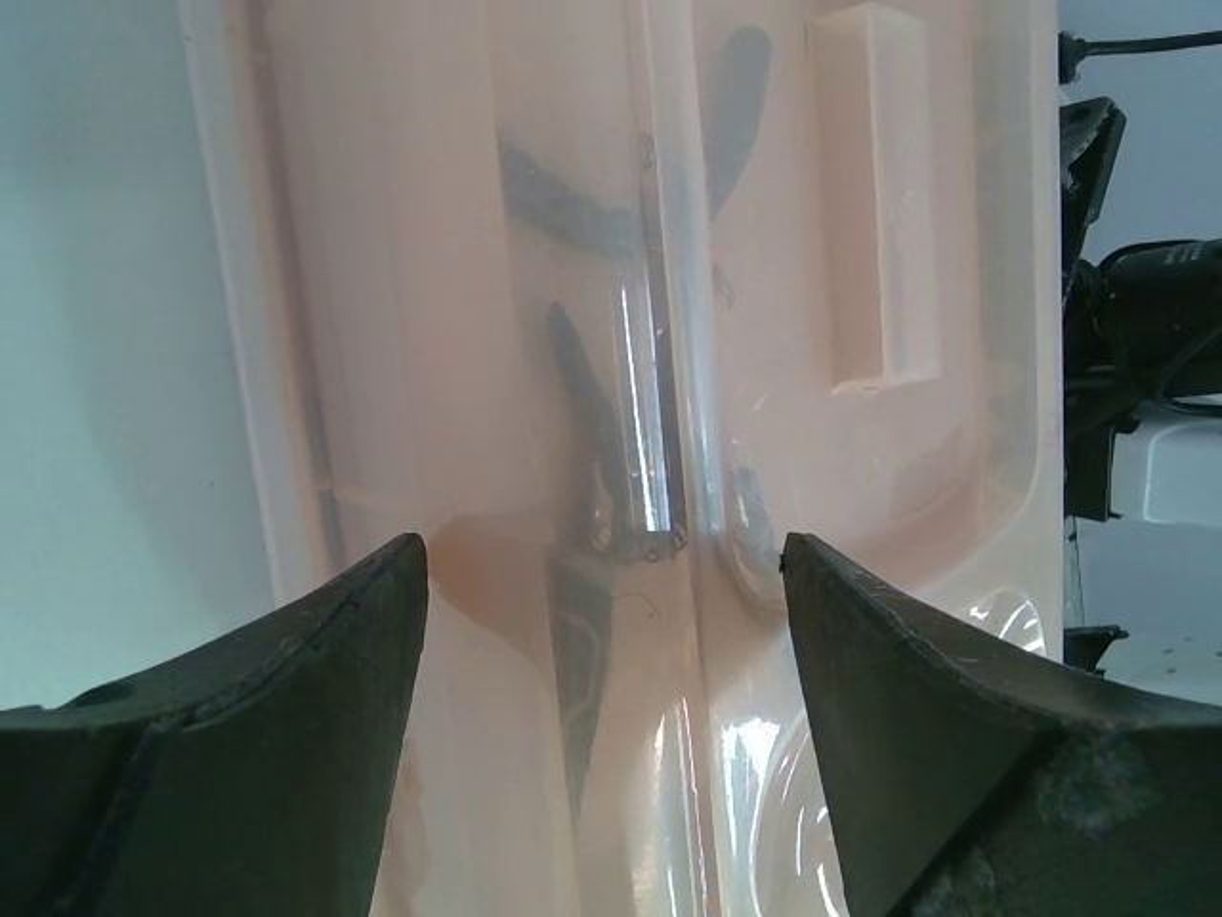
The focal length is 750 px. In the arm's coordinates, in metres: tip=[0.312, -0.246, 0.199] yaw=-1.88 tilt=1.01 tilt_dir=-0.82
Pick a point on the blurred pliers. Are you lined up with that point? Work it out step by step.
Blurred pliers: pixel (573, 363)
Going straight down, the gripper lands at: (588, 548)
Gap right in the image ≈ 0.000 m
Gap up in the image ≈ 0.038 m
Image right, in the arm's axes = (cos(yaw), sin(yaw)) = (cos(-1.88), sin(-1.88)) = (-0.304, -0.953)
Image up, in the arm's axes = (-sin(yaw), cos(yaw)) = (0.953, -0.304)
Move = gap right × image right + gap up × image up = 0.000 × (-0.304, -0.953) + 0.038 × (0.953, -0.304) = (0.036, -0.012) m
New position = tip + move = (0.312, -0.246) + (0.036, -0.012) = (0.348, -0.258) m
Length of the move = √(0.036² + (-0.012)²) = 0.038 m
Lined up (within 0.02 m)? 0.038 ≥ 0.02, so no
